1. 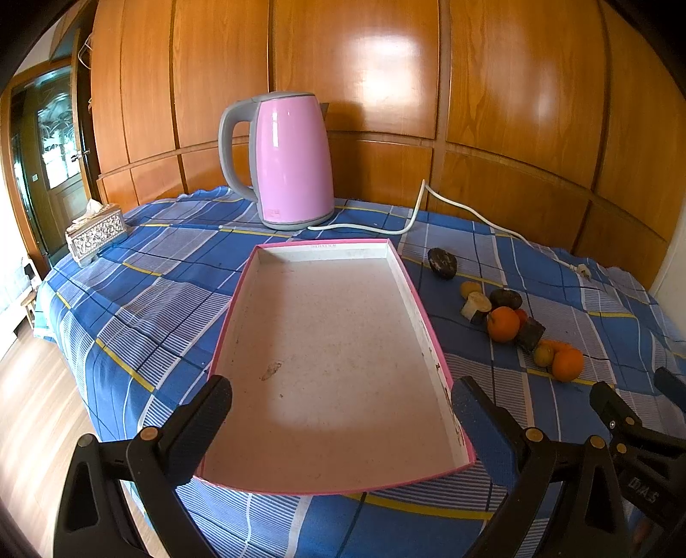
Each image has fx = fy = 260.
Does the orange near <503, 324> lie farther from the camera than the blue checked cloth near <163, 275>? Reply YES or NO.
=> NO
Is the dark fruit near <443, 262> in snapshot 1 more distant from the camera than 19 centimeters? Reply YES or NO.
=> YES
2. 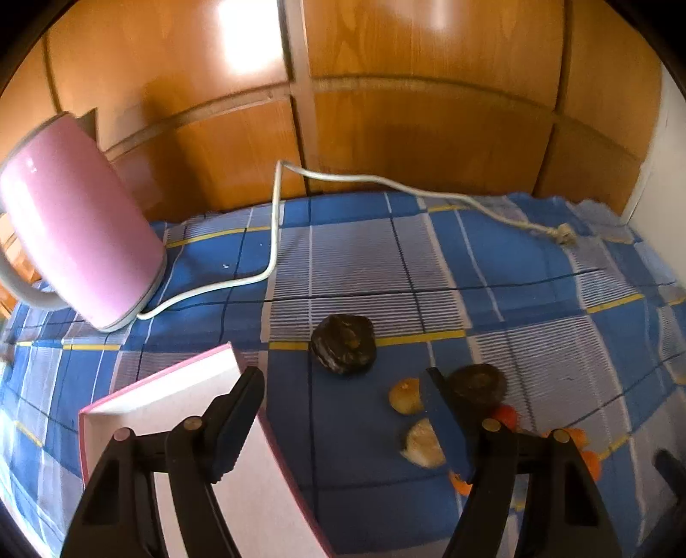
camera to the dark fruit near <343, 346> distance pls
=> 17.8 centimeters
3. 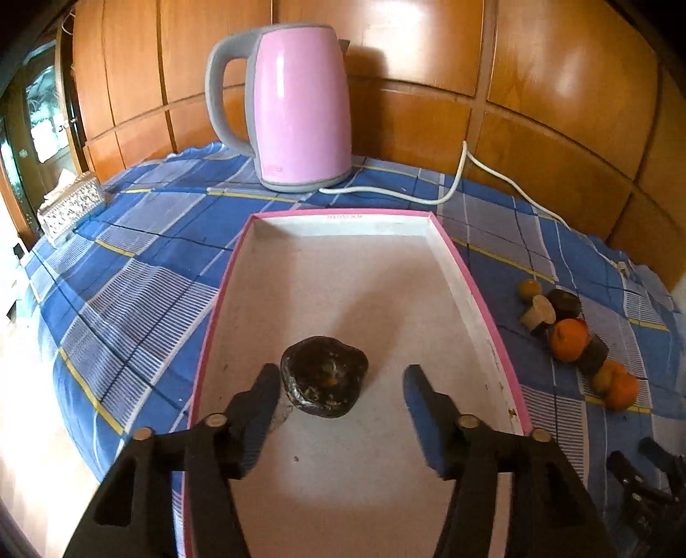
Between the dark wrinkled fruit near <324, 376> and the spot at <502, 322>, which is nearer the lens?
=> the dark wrinkled fruit near <324, 376>
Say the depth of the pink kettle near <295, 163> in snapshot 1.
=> 37.7 centimeters
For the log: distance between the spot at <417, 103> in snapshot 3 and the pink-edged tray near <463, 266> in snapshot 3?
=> 34.5 centimeters
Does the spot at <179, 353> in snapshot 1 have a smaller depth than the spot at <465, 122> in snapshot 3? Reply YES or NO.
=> YES
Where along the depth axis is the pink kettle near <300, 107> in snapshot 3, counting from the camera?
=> 25.2 centimeters
